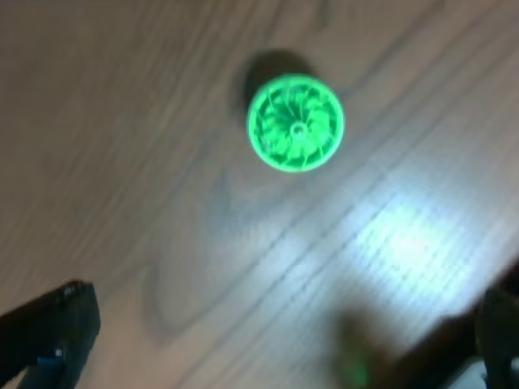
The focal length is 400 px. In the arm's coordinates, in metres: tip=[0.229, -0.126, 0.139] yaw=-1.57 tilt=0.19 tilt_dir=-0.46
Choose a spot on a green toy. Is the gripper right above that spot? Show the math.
Green toy: at (295, 113)
Where the gripper would land: (262, 161)
Offset right in the image ~ 0.017 m
Offset up in the image ~ 0.033 m
Image right, in the arm's axes = (cos(yaw), sin(yaw)) = (cos(-1.57), sin(-1.57)) = (0.001, -1.000)
Image up, in the arm's axes = (-sin(yaw), cos(yaw)) = (1.000, 0.001)
Move = offset right * image right + offset up * image up = 0.017 * (0.001, -1.000) + 0.033 * (1.000, 0.001) = (0.033, -0.017) m
New position = tip + move = (0.229, -0.126) + (0.033, -0.017) = (0.262, -0.143) m
Distance to move = sqrt(0.033**2 + (-0.017)**2) = 0.037 m
Lined up (within 0.02 m)? 0.037 >= 0.02, so no
